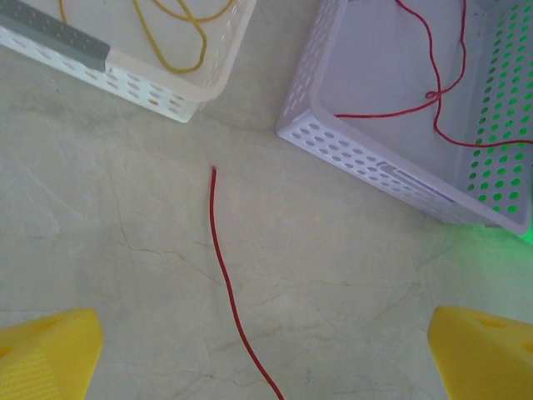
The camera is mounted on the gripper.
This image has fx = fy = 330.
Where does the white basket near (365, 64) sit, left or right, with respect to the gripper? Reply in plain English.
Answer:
With respect to the fingers, the white basket near (365, 64) is located on the right.
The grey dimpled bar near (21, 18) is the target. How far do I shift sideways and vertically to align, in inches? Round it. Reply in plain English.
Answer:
The in-plane displacement between the gripper axis and the grey dimpled bar amounts to 5 in left and 3 in up.
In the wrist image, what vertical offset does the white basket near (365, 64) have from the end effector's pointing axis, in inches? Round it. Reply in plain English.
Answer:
Relative to where the jaws point in the wrist view, the white basket near (365, 64) is 2 in up.
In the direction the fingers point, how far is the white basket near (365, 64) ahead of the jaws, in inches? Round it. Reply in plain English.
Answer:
For the fingertips to be even with the white basket near (365, 64), the arm must advance 12 in.
